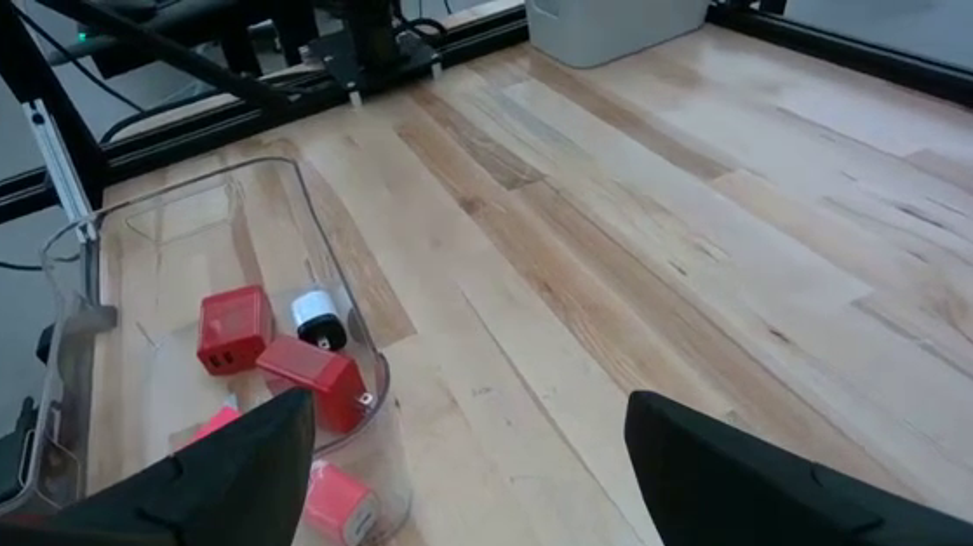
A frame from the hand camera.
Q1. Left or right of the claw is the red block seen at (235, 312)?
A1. Should be left.

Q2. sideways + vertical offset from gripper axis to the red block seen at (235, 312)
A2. The gripper should go 13.9 centimetres left and 7.8 centimetres down.

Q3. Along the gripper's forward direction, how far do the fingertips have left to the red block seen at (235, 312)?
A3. Something like 27.1 centimetres.

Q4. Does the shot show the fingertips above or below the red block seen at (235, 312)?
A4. The fingertips appear below the red block seen at (235, 312) in the shot.

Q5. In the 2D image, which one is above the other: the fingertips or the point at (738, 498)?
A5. In the 2D image, the fingertips are above the point at (738, 498).

